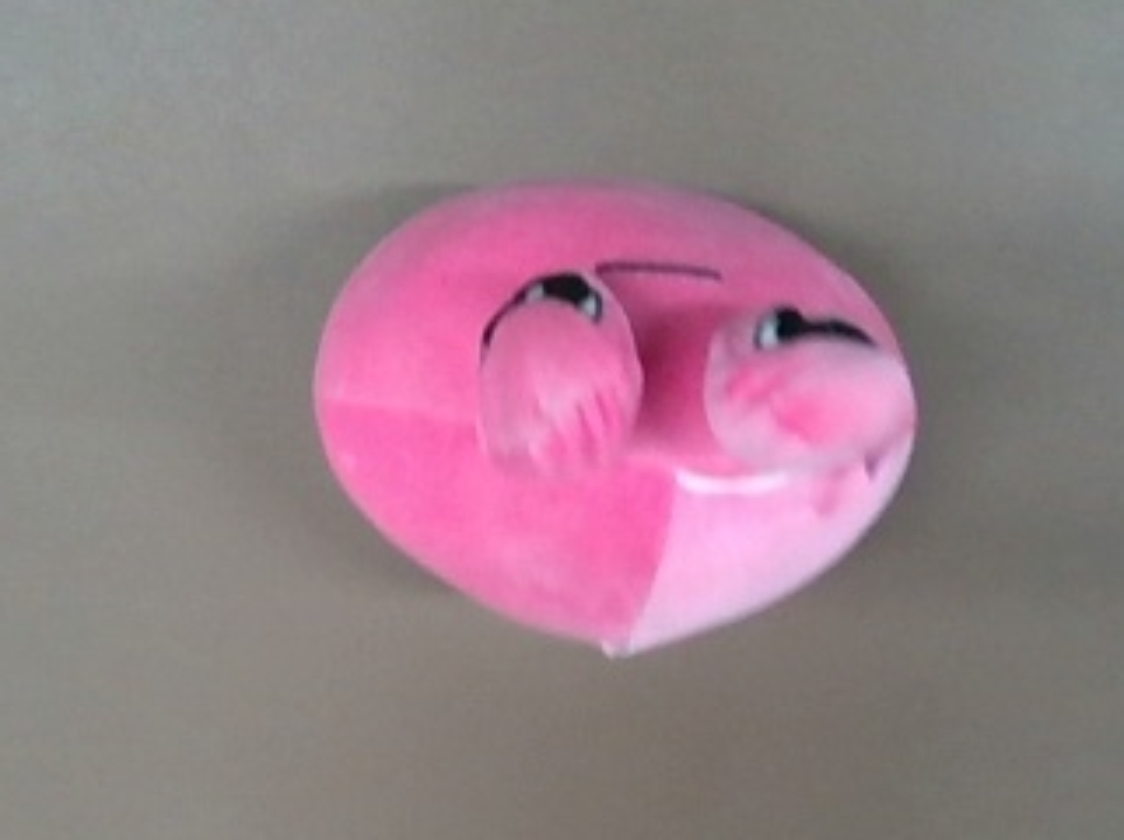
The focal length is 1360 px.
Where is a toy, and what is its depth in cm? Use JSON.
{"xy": [614, 407], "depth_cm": 32.4}
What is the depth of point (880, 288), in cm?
50.3
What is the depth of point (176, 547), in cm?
52.5
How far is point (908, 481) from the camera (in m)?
0.527
